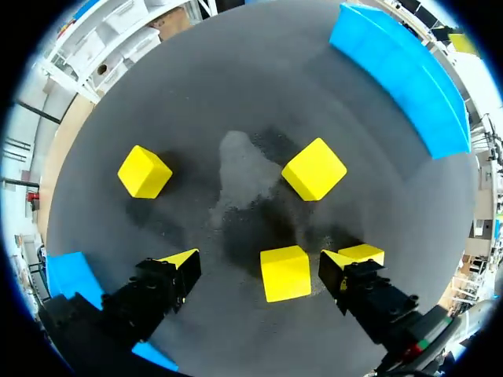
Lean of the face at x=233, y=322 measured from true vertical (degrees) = 90
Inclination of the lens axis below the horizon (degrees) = 84
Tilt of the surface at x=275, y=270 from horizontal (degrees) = 6
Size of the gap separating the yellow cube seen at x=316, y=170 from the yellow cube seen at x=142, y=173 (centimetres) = 8.4
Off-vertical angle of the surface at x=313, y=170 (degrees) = 88
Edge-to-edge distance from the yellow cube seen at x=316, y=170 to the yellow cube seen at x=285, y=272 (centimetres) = 3.2
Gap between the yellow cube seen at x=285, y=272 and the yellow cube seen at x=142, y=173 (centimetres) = 8.9
